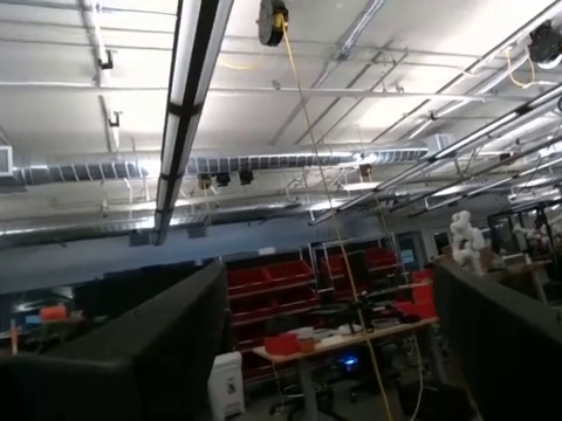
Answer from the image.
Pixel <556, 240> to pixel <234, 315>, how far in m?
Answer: around 3.79 m
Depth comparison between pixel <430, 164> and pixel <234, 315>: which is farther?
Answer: pixel <430, 164>
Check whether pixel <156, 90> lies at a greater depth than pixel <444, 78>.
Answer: nope
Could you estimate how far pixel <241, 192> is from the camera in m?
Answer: around 4.52 m
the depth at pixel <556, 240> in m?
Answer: around 4.32 m
